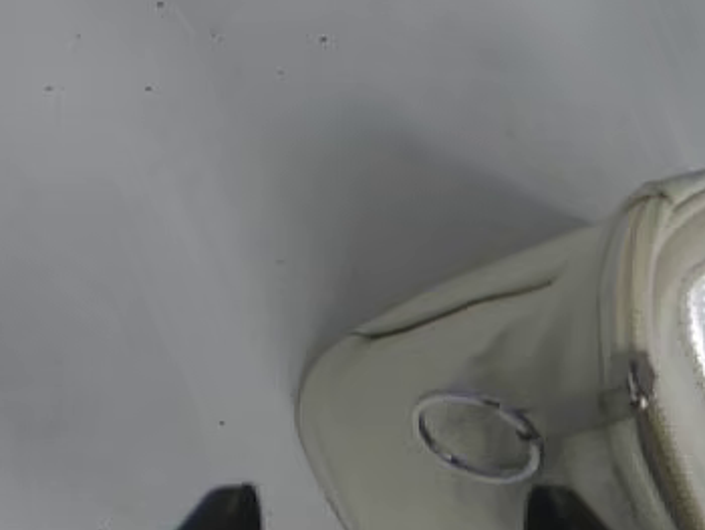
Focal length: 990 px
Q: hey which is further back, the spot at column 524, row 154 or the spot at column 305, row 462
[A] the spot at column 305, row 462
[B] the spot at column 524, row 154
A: B
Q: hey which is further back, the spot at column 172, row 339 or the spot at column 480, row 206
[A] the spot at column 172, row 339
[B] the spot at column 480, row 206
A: B
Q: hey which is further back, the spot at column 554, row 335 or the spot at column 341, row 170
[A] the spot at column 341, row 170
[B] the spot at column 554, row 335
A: A
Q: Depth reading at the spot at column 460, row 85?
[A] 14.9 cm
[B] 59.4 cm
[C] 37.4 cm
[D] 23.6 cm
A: C
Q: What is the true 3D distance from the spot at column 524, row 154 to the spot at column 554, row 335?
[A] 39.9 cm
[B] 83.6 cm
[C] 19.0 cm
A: C
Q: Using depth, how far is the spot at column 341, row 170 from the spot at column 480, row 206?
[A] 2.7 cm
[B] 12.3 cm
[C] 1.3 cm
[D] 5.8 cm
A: D
